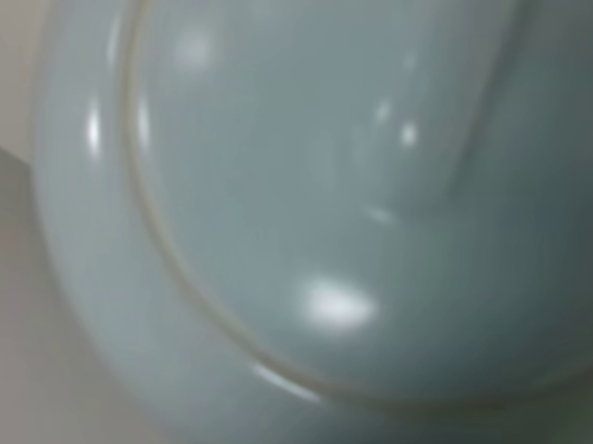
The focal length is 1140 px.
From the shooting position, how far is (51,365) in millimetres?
449

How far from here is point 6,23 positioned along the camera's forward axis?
0.385 m

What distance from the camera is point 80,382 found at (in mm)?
446

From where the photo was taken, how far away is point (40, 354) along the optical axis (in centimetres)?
45.1

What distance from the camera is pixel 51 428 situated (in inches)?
17.23

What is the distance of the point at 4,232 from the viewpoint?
475mm
